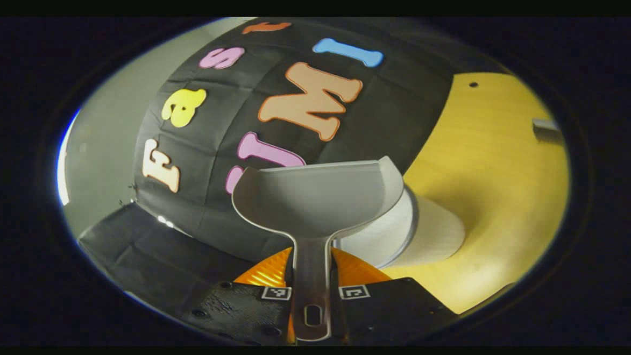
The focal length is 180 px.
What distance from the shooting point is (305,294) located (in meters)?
0.081

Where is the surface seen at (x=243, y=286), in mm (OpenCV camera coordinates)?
(-36, 62, 65)

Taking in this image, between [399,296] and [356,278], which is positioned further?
[356,278]

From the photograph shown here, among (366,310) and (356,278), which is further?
(356,278)

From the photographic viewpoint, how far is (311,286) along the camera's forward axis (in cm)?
8.6

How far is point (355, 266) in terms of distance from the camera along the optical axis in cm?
9.6

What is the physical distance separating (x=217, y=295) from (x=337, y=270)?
0.071m

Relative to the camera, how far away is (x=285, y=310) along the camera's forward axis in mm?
50

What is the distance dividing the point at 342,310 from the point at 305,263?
0.053 m

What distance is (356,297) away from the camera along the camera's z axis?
0.059 meters

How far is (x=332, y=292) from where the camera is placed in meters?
0.068

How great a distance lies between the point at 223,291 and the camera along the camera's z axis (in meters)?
0.057

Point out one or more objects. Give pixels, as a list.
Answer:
- grey dustpan (318, 198)

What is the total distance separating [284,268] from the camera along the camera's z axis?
0.092 meters

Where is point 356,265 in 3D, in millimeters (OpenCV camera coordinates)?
(27, 65, 96)

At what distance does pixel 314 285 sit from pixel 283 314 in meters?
0.044
